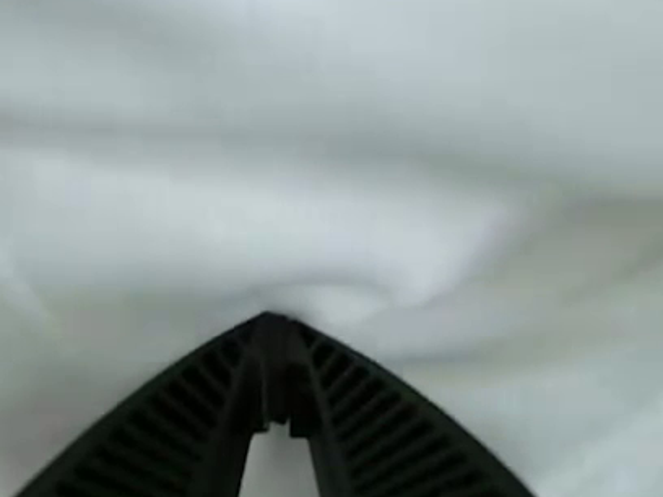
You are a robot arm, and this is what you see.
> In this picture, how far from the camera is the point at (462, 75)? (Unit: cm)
12 cm.
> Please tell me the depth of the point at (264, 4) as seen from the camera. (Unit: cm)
11 cm.
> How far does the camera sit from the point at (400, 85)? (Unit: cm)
12 cm.
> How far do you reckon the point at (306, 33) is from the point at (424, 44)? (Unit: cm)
2 cm.
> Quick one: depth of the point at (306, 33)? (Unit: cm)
11 cm.
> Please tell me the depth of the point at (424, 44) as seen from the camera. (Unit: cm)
11 cm.
